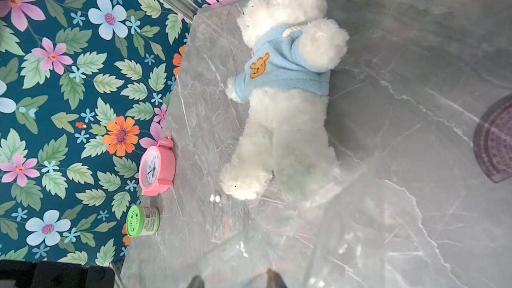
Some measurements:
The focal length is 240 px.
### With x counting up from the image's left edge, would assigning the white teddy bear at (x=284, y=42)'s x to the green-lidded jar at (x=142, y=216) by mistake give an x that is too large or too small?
too large

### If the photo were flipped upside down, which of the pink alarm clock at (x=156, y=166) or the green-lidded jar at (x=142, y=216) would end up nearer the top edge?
the green-lidded jar

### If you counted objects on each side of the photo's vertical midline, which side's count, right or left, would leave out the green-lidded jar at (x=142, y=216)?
right

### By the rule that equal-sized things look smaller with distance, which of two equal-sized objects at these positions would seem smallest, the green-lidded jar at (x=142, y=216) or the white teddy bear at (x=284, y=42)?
the green-lidded jar

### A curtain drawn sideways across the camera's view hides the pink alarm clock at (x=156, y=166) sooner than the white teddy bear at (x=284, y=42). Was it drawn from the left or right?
left

